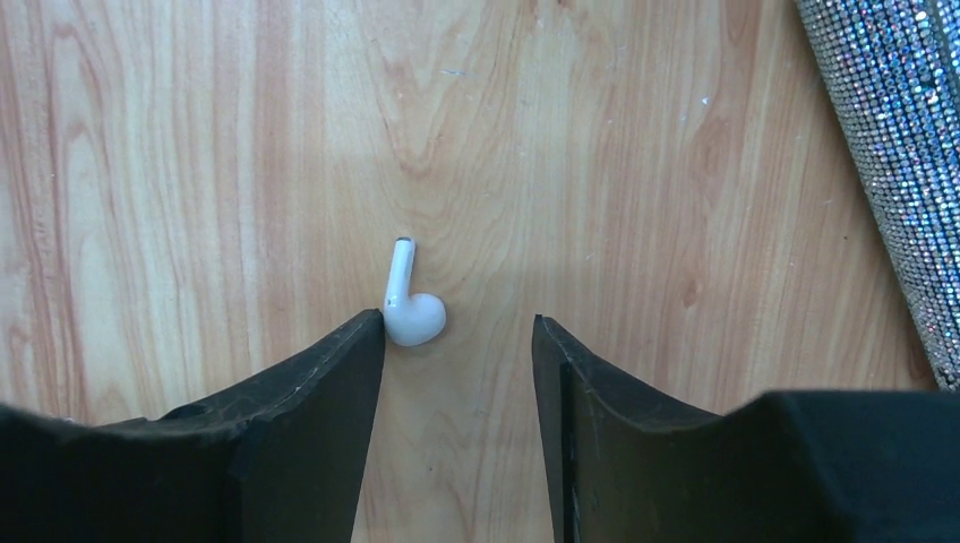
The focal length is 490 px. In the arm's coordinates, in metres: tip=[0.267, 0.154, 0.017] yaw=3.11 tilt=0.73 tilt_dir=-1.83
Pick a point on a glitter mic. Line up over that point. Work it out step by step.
Glitter mic: at (884, 44)
Where the gripper would land: (452, 321)
Error right in the picture ≈ 0.114 m
Error up in the picture ≈ 0.079 m
Picture right, in the arm's axes = (cos(yaw), sin(yaw)) = (cos(3.11), sin(3.11)) = (-1.000, 0.032)
Picture up, in the arm's axes = (-sin(yaw), cos(yaw)) = (-0.032, -1.000)
Move = error right × picture right + error up × picture up = 0.114 × (-1.000, 0.032) + 0.079 × (-0.032, -1.000) = (-0.117, -0.075) m
New position = tip + move = (0.267, 0.154) + (-0.117, -0.075) = (0.150, 0.079) m
Length of the move = √((-0.117)² + (-0.075)²) = 0.139 m
Lined up to begin with (within 0.02 m)? 0.139 ≥ 0.02, so no
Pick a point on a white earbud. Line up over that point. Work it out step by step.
White earbud: at (414, 313)
Where the gripper would land: (452, 321)
Error right in the picture ≈ -0.012 m
Error up in the picture ≈ 0.004 m
Picture right, in the arm's axes = (cos(yaw), sin(yaw)) = (cos(3.11), sin(3.11)) = (-1.000, 0.032)
Picture up, in the arm's axes = (-sin(yaw), cos(yaw)) = (-0.032, -1.000)
Move = error right × picture right + error up × picture up = -0.012 × (-1.000, 0.032) + 0.004 × (-0.032, -1.000) = (0.012, -0.004) m
New position = tip + move = (0.267, 0.154) + (0.012, -0.004) = (0.279, 0.150) m
Length of the move = √(0.012² + (-0.004)²) = 0.013 m
Lined up to begin with (within 0.02 m)? 0.013 < 0.02, so yes
